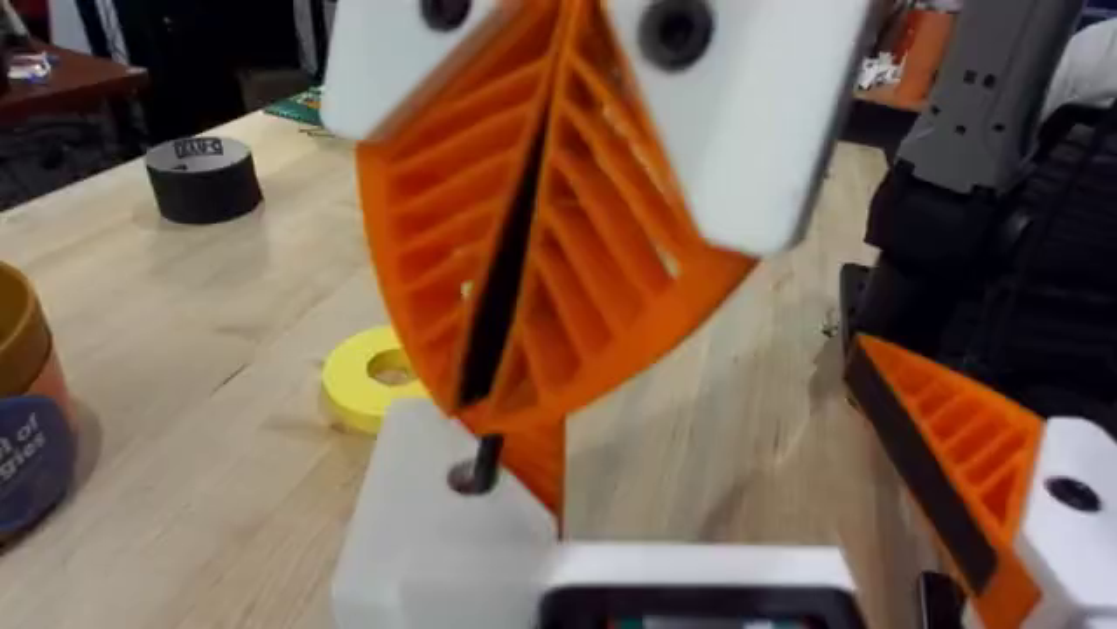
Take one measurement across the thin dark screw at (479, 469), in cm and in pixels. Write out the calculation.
Actual span ≈ 1.2 cm
Edges: (457, 492), (502, 447)
Apparent span = √((502 − 457)² + (492 − 447)²) = 64 px
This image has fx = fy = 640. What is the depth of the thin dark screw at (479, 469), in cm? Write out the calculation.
Depth = focal length × actual span / apparent span = 640 × 1.2 / 64 = 12.0 cm
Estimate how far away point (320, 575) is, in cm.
30.2
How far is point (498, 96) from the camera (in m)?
0.102
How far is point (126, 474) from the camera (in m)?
0.340
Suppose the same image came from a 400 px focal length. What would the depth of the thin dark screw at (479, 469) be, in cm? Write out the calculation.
Depth = focal length × actual span / apparent span = 400 × 1.2 / 64 = 7.5 cm
